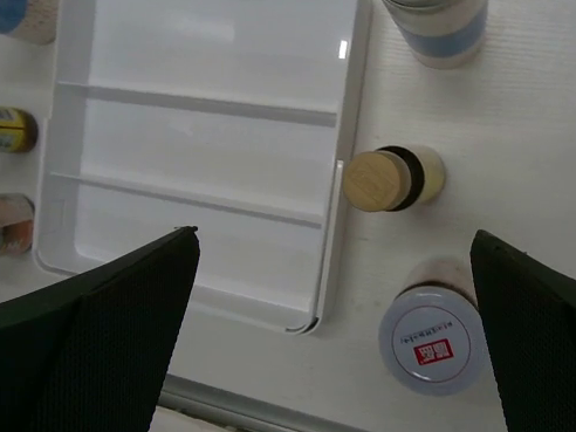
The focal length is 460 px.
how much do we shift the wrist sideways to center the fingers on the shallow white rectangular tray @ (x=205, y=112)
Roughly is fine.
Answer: 122 millimetres to the left
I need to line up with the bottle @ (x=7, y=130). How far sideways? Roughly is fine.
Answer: 314 millimetres to the left
